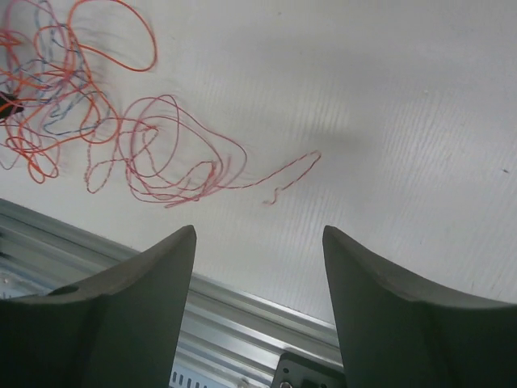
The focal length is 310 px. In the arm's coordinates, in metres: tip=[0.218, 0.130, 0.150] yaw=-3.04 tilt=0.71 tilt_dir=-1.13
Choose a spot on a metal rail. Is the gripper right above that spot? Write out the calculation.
Metal rail: pixel (242, 311)
Going straight down, the gripper lands at: (305, 183)
Offset right in the picture: about -0.065 m
Offset up in the picture: about -0.144 m
Picture right, in the arm's axes = (cos(yaw), sin(yaw)) = (cos(-3.04), sin(-3.04)) = (-0.995, -0.101)
Picture up, in the arm's axes = (-sin(yaw), cos(yaw)) = (0.101, -0.995)
Move = offset right * picture right + offset up * picture up = -0.065 * (-0.995, -0.101) + (-0.144) * (0.101, -0.995) = (0.050, 0.150) m
Goal = tip + move = (0.218, 0.130) + (0.050, 0.150) = (0.268, 0.280) m
Length of the move = sqrt(0.050^2 + 0.150^2) = 0.158 m
Lined up (within 0.02 m)? 0.158 >= 0.02, so no
